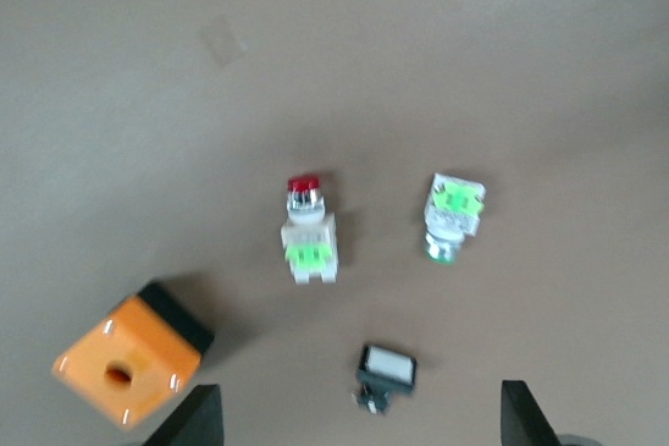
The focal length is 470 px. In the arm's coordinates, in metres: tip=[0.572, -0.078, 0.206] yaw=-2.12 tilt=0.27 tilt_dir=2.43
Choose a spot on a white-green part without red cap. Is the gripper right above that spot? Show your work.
White-green part without red cap: pixel (453, 213)
Spot straight below the gripper: (393, 195)
Gap right in the picture ≈ 0.045 m
Gap up in the picture ≈ -0.005 m
Picture right, in the arm's axes = (cos(yaw), sin(yaw)) = (cos(-2.12), sin(-2.12)) = (-0.522, -0.853)
Picture up, in the arm's axes = (-sin(yaw), cos(yaw)) = (0.853, -0.522)
Move = gap right × picture right + gap up × picture up = 0.045 × (-0.522, -0.853) + (-0.005) × (0.853, -0.522) = (-0.028, -0.036) m
Target = tip + move = (0.572, -0.078) + (-0.028, -0.036) = (0.544, -0.114) m
Distance to move = √((-0.028)² + (-0.036)²) = 0.046 m
Lined up (within 0.02 m)? 0.046 ≥ 0.02, so no
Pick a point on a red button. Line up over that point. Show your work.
Red button: pixel (307, 236)
Spot straight below the gripper: (393, 195)
Gap right in the picture ≈ -0.064 m
Gap up in the picture ≈ -0.023 m
Picture right, in the arm's axes = (cos(yaw), sin(yaw)) = (cos(-2.12), sin(-2.12)) = (-0.522, -0.853)
Picture up, in the arm's axes = (-sin(yaw), cos(yaw)) = (0.853, -0.522)
Move = gap right × picture right + gap up × picture up = -0.064 × (-0.522, -0.853) + (-0.023) × (0.853, -0.522) = (0.014, 0.067) m
Target = tip + move = (0.572, -0.078) + (0.014, 0.067) = (0.586, -0.011) m
Distance to move = √(0.014² + 0.067²) = 0.068 m
Lined up to begin with (within 0.02 m)? 0.068 ≥ 0.02, so no
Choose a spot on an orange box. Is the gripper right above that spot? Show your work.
Orange box: pixel (128, 353)
Spot straight below the gripper: (393, 195)
Gap right in the picture ≈ -0.199 m
Gap up in the picture ≈ -0.102 m
Picture right, in the arm's axes = (cos(yaw), sin(yaw)) = (cos(-2.12), sin(-2.12)) = (-0.522, -0.853)
Picture up, in the arm's axes = (-sin(yaw), cos(yaw)) = (0.853, -0.522)
Move = gap right × picture right + gap up × picture up = -0.199 × (-0.522, -0.853) + (-0.102) × (0.853, -0.522) = (0.017, 0.223) m
Target = tip + move = (0.572, -0.078) + (0.017, 0.223) = (0.589, 0.145) m
Distance to move = √(0.017² + 0.223²) = 0.224 m
Lined up (within 0.02 m)? 0.224 ≥ 0.02, so no
